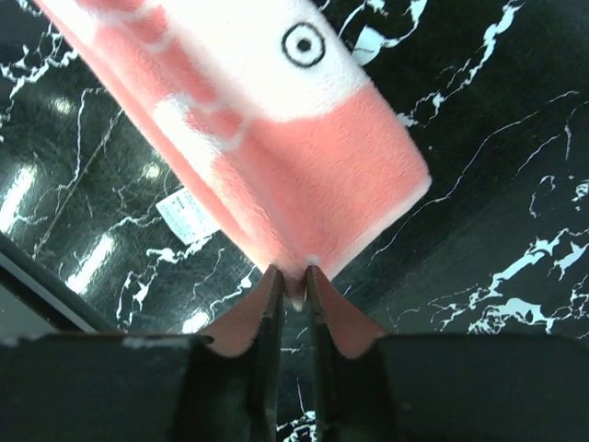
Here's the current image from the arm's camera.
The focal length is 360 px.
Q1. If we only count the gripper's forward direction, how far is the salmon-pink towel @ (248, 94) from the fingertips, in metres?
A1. 0.078 metres

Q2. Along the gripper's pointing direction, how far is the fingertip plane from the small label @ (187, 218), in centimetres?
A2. 7.1 centimetres

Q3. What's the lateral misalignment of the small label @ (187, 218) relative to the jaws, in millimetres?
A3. 69 millimetres to the left

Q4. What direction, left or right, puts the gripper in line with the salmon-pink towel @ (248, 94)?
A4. left

